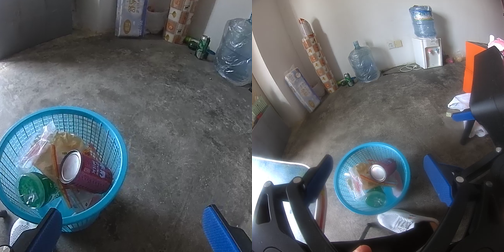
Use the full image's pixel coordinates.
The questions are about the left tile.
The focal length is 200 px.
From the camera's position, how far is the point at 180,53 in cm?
117.7

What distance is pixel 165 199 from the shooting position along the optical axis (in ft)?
1.65

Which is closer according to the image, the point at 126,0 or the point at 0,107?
the point at 0,107

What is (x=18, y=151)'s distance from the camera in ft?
1.20

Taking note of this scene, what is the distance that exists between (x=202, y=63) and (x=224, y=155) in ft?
2.32

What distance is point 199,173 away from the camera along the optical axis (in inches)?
22.63

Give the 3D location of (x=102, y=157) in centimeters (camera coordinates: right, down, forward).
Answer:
(-5.1, 6.9, 43.0)

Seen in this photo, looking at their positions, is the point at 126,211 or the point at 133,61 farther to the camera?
the point at 133,61

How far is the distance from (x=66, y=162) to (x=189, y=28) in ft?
4.41

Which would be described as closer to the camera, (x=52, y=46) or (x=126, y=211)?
(x=126, y=211)

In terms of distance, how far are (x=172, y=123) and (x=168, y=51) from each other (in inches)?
25.44

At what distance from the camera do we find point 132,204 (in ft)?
1.58

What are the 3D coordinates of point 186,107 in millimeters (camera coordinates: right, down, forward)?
(244, -82, 792)

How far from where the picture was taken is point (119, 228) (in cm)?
43.4

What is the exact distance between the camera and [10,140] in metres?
0.34

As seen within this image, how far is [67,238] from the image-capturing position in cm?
39.8

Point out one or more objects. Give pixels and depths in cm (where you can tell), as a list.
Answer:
- purple can [87,175]: 32.1 cm
- green can [203,45]: 109.7 cm
- green bottle [34,189]: 30.4 cm
- blue mesh basket [3,154]

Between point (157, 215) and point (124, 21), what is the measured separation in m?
1.10
